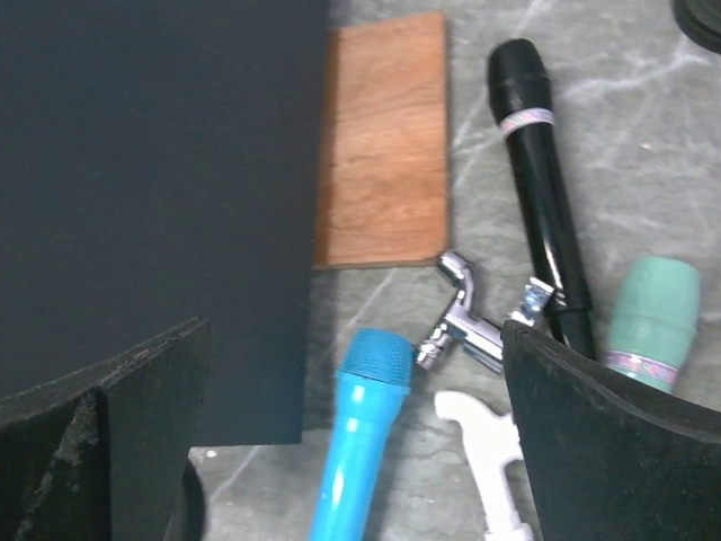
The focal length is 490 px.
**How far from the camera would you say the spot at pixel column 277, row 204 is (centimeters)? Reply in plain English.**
The estimated depth of the spot at pixel column 277, row 204 from the camera is 33.9 centimeters.

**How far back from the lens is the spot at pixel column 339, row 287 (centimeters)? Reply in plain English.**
The depth at the spot at pixel column 339, row 287 is 37.7 centimeters.

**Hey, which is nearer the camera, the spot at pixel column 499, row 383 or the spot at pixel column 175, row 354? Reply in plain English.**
Between the spot at pixel column 499, row 383 and the spot at pixel column 175, row 354, the one more in the foreground is the spot at pixel column 175, row 354.

